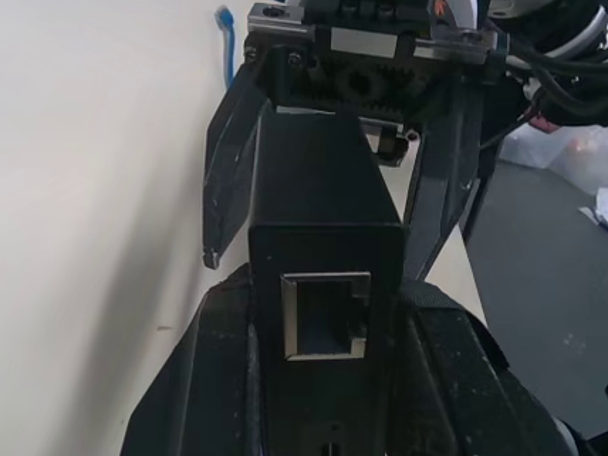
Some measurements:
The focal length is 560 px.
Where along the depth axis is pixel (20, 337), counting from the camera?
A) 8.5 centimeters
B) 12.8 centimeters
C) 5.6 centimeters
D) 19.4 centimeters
D
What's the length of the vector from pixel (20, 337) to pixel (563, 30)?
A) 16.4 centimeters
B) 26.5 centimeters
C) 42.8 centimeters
B
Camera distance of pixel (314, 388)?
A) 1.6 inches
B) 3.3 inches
B
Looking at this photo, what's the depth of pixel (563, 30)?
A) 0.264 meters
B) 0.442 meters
A
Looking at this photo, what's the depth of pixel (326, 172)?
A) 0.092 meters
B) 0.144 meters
A
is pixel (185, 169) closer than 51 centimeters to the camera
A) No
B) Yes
B
